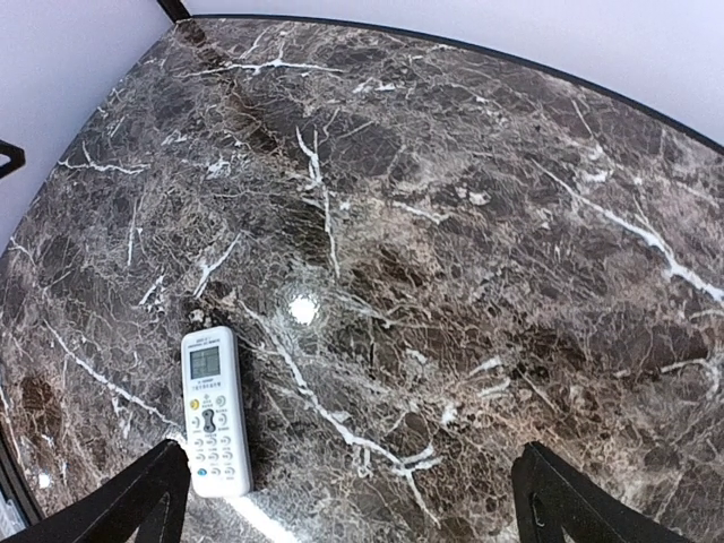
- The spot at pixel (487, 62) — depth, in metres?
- about 0.341m
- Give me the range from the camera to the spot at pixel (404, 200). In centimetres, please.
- about 30.8cm
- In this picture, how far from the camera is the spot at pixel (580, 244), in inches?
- about 10.1in
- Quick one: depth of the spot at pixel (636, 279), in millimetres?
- about 234mm
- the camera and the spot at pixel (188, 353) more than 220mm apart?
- yes
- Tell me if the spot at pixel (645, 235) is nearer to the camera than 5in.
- no
